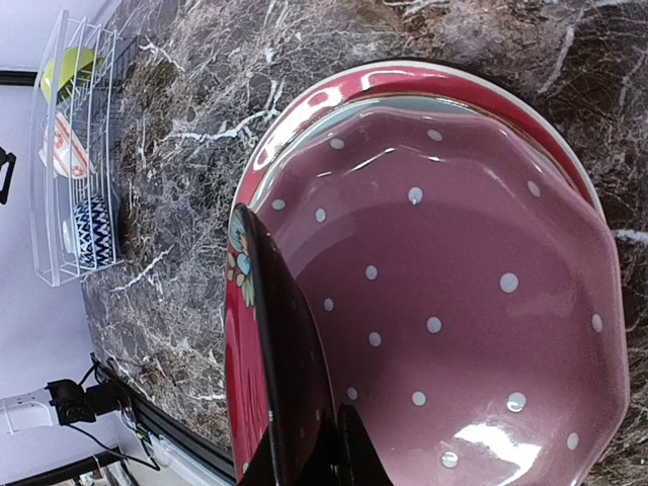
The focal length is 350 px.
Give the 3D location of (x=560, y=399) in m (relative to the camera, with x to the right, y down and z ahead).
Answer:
(0.086, 0.054, 0.091)

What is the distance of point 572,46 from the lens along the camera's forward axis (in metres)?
0.116

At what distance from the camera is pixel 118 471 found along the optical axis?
80.7 cm

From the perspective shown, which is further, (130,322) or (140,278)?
(130,322)

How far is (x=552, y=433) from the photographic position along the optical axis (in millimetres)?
90

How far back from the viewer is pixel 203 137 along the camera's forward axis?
0.300 m

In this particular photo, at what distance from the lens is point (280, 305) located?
3.05 inches

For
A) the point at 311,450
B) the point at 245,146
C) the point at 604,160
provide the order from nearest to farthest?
the point at 311,450 → the point at 604,160 → the point at 245,146

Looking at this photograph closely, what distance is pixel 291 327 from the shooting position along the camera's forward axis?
0.259ft

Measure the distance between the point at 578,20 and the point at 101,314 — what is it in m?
0.777

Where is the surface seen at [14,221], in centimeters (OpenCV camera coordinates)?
(-71.4, -5.3, 61.0)

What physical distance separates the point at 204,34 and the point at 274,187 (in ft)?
0.766

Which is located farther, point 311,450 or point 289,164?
point 289,164

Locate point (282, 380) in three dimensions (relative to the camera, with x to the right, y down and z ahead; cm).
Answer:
(-0.6, 2.7, 6.5)

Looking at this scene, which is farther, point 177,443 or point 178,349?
point 177,443

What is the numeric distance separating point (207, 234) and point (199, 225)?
14 millimetres

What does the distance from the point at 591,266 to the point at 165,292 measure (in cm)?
39.7

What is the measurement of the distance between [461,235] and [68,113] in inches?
19.72

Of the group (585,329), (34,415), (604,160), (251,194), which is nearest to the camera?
(585,329)

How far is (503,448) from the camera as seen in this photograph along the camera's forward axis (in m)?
0.104

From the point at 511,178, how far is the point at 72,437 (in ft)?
3.321

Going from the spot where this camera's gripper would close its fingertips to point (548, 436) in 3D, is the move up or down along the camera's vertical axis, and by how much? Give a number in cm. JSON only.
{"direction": "down", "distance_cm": 1.7}

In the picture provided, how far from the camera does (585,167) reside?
0.123 metres

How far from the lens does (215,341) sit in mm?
321

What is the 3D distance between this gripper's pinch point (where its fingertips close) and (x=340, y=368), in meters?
0.063

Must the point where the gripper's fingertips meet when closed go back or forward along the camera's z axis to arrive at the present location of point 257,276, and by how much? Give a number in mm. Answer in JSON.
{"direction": "back", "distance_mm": 19}

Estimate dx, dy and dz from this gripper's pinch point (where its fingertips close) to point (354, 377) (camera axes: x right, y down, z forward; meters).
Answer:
(0.018, 0.009, 0.057)
